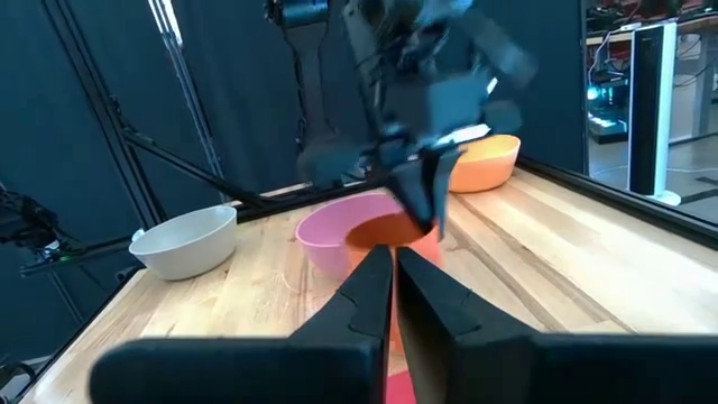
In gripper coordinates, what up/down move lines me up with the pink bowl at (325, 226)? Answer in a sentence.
Shift 15.3 cm down.
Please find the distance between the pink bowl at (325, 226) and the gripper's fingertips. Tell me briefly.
approx 40.3 cm
